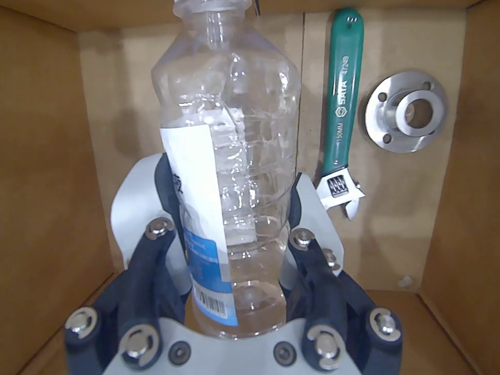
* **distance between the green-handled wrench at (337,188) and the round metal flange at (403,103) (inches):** 2.9
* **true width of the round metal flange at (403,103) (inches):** 2.3
